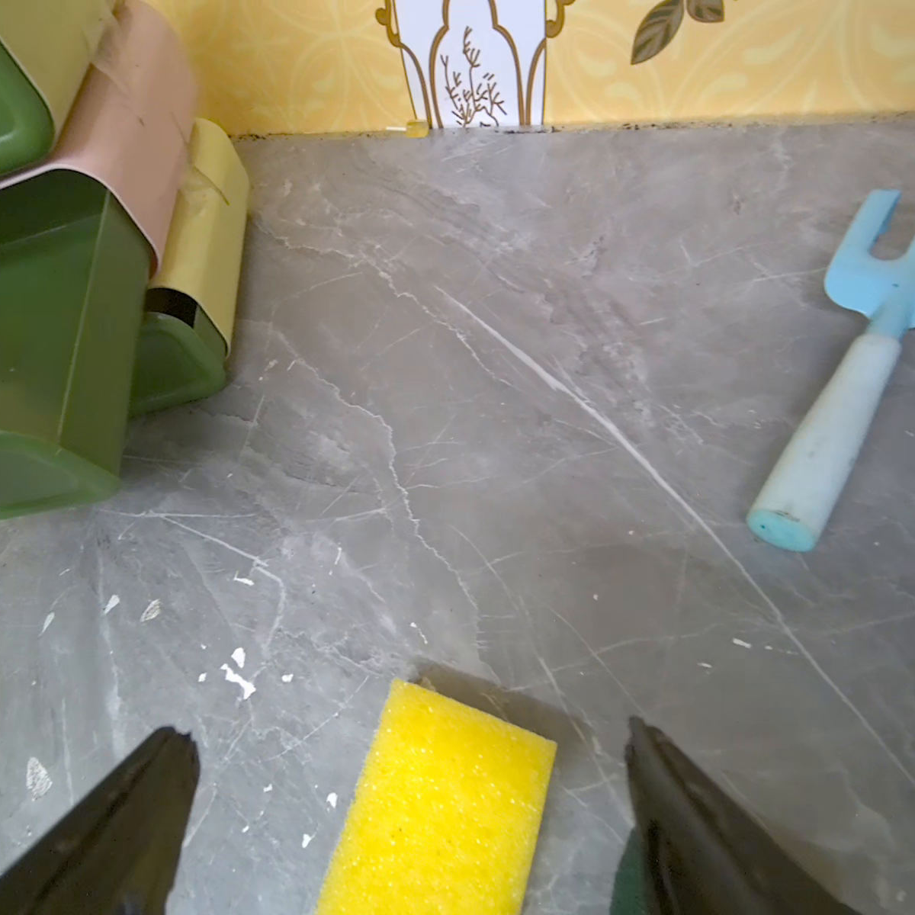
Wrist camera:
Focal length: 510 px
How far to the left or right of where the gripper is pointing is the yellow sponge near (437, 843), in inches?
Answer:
Taken left-right from the claw, the yellow sponge near (437, 843) is located 0.6 inches to the right.
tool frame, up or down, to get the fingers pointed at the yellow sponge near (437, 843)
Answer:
In the gripper's frame, pointing straight at the yellow sponge near (437, 843) requires the gripper to move down.
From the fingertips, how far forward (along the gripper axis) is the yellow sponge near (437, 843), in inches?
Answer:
In the pointing direction, the distance still to close between the jaws and the yellow sponge near (437, 843) is 1.9 inches.
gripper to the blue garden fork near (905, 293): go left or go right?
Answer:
The blue garden fork near (905, 293) is positioned to the gripper's right.
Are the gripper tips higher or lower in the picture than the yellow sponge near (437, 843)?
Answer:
The gripper tips are higher in the picture.
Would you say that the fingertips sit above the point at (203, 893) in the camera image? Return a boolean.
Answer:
True.
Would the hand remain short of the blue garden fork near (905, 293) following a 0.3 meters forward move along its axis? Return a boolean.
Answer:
False
